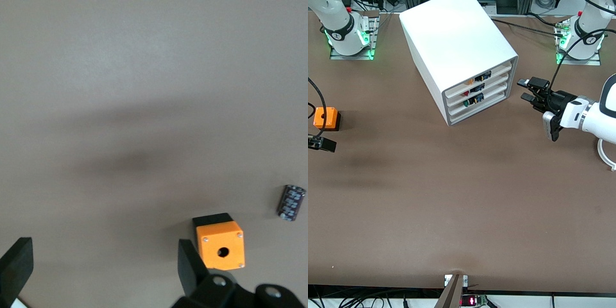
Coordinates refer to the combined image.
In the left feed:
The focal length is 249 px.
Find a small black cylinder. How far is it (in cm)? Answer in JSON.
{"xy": [290, 202], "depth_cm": 45.1}
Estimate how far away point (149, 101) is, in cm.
42.3
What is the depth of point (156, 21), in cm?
38.9
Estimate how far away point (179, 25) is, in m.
0.390
